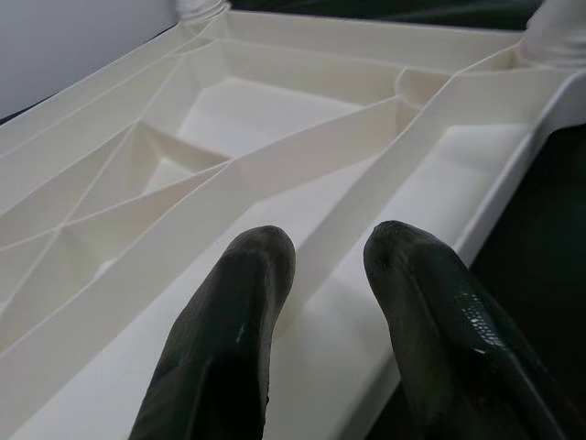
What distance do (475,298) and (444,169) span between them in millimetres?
121

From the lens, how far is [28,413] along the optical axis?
0.141 meters

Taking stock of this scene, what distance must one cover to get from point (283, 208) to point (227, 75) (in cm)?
18.3

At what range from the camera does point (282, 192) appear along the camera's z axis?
0.193 meters

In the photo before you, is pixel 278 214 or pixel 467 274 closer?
pixel 467 274

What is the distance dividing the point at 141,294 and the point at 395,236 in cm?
12.0

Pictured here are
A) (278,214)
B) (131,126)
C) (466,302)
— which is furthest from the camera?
(131,126)

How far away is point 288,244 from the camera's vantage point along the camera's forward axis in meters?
0.091

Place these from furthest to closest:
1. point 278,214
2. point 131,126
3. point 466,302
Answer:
point 131,126
point 278,214
point 466,302

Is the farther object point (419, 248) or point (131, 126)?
point (131, 126)

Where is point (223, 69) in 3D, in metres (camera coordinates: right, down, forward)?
(-0.058, -0.128, 0.313)

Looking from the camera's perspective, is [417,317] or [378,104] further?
[378,104]

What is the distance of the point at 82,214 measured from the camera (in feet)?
0.659

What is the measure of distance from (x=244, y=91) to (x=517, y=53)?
0.189m

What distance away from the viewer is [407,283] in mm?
71

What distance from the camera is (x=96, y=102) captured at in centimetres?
27.5

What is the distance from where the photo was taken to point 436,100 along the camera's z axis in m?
0.178

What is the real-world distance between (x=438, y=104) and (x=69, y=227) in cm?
18.9

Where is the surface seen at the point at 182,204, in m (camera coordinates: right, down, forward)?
(-0.050, -0.007, 0.167)

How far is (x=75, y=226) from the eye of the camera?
17.9cm

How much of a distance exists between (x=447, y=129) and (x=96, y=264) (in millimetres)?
187

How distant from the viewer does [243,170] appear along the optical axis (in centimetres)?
18.2

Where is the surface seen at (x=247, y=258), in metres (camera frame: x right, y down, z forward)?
(-0.009, 0.008, 0.075)
